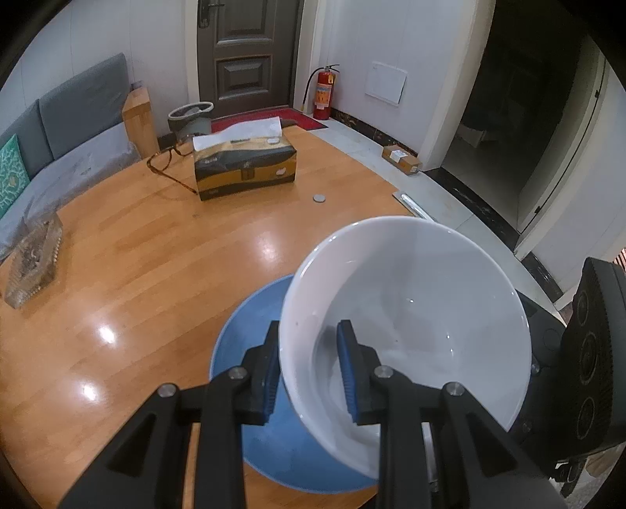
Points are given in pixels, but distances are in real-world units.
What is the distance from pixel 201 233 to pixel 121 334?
6.78 inches

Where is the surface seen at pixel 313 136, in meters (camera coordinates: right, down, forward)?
(0.003, -0.306, 0.514)

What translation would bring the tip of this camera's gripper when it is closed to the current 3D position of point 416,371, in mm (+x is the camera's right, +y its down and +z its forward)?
(66, 33, 0)

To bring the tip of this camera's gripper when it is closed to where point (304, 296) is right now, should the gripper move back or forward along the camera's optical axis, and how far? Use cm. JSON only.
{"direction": "back", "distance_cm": 2.9}

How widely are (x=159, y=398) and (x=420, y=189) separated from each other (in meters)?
1.529

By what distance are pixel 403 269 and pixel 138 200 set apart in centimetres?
43.2

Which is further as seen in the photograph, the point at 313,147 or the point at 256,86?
the point at 256,86

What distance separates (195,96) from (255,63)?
0.626 meters

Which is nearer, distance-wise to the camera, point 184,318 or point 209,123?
point 184,318

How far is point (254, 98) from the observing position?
5.456 ft

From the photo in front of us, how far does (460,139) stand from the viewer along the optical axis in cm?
217.1

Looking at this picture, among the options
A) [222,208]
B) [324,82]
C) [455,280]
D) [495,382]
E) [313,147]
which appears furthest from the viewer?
[324,82]

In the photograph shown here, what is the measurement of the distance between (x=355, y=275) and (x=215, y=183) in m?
0.284

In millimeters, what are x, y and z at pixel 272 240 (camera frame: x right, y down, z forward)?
(-51, -32, 308)

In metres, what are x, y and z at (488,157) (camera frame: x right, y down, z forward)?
(2.063, -1.251, 2.029)

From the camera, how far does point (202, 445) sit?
0.045 meters

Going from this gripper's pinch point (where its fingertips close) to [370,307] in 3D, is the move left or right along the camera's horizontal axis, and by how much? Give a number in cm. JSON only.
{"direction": "right", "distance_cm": 3.5}

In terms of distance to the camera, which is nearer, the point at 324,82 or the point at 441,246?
the point at 441,246

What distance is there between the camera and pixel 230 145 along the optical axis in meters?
0.320

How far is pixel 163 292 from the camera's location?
24.4 cm

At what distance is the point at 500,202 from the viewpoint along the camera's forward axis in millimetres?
1420

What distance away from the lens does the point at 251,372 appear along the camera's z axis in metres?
0.079

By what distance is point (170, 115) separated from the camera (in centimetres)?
101.6

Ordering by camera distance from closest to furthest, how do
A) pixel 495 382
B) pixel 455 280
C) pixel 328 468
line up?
pixel 495 382 → pixel 455 280 → pixel 328 468

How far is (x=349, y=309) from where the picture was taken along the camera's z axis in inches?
5.24

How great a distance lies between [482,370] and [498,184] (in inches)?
93.19

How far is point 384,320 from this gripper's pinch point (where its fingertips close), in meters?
0.046
